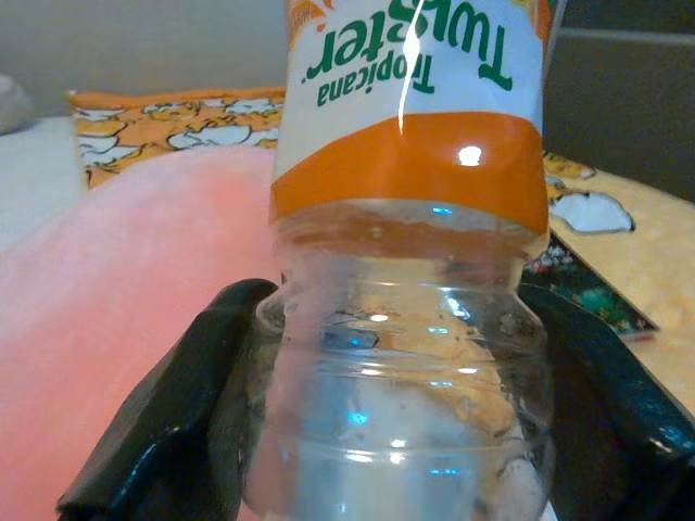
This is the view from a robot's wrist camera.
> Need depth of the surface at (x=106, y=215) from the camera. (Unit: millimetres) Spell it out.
two hundred sixty-one millimetres
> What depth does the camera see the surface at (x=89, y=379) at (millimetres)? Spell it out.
one hundred seventy-one millimetres
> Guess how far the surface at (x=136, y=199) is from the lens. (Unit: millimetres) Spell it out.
two hundred seventy-four millimetres
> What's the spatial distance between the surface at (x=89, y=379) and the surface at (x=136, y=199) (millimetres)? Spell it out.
one hundred thirty-nine millimetres
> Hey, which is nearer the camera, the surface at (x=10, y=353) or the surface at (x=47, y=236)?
the surface at (x=10, y=353)
